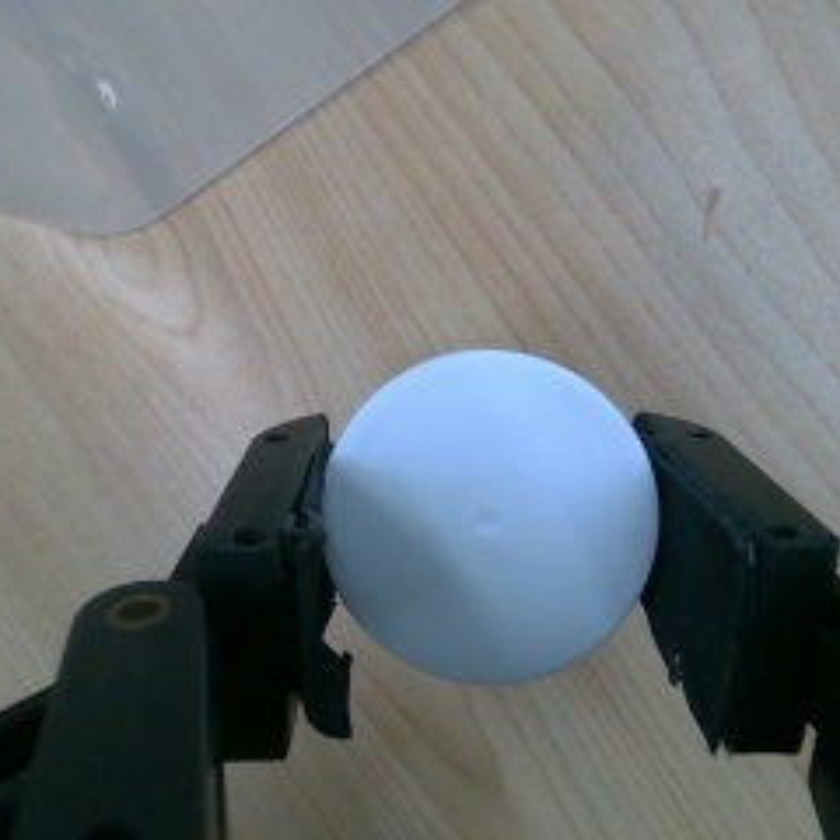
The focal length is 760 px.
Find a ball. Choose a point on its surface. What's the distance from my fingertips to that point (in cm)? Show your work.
Where the fingertips would meet: at (478, 464), depth ≈ 11.2 cm
Ball: at (488, 495), depth ≈ 8.9 cm
Forward = object depth - fingertip depth = 8.9 - 11.2 = -2.3 cm
Right of the fingertips ≈ -0.1 cm
Down from the fingertips ≈ 0.2 cm
Straight-line distance = sqrt(forward^2 + right^2 + down^2) = sqrt((-2.3)^2 + (-0.1)^2 + 0.2^2) = 2.3 cm
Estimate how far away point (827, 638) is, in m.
0.071
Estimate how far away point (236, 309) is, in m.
0.159
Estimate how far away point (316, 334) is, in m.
0.157
